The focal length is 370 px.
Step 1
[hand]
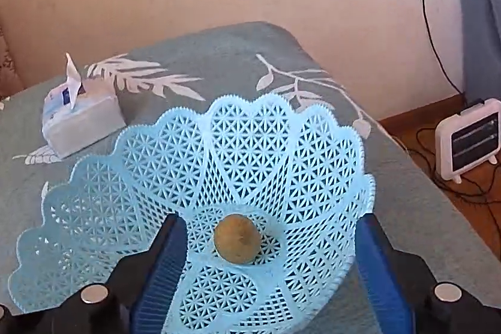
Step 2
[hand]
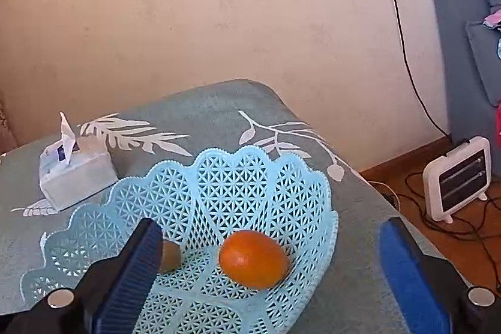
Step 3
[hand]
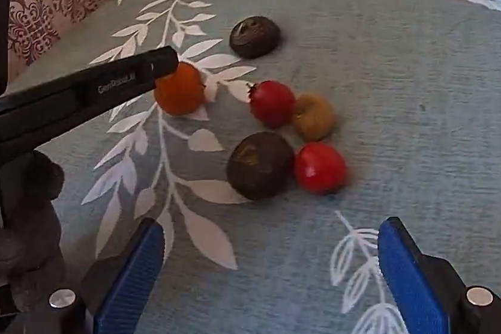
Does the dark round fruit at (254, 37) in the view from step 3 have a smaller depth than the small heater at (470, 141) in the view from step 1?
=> Yes.
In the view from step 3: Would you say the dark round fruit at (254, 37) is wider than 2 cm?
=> Yes.
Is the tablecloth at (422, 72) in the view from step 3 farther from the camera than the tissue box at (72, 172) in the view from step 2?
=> No.
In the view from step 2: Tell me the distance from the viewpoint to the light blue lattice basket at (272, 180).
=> About 26.2 cm.
